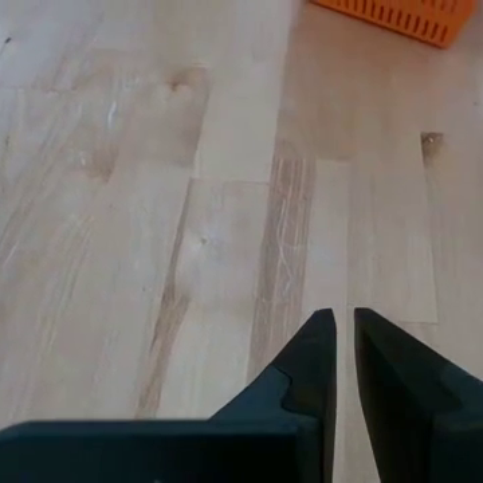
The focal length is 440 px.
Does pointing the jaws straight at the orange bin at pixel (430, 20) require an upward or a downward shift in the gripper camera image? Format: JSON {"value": "up"}
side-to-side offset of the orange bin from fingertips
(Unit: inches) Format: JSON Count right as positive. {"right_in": 3.2}
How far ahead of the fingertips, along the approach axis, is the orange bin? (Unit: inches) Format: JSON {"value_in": 9.8}
